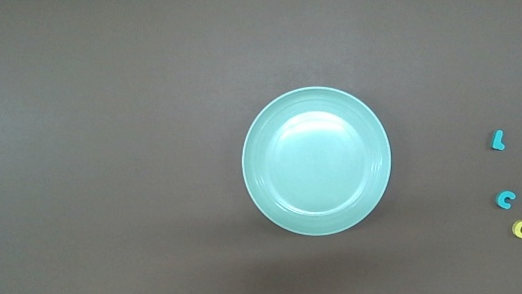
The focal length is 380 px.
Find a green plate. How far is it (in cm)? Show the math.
Position in the image: (315, 152)
Edge pixels: (242, 161), (390, 161)
Size in the image = 390 - 242 = 148 px
Real size ≈ 19.6 cm
Depth = focal length · real size / size in the image = 380 · 19.6 / 148 = 50.3 cm
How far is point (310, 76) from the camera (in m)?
0.52
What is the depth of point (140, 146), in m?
0.53
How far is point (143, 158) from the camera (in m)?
0.54
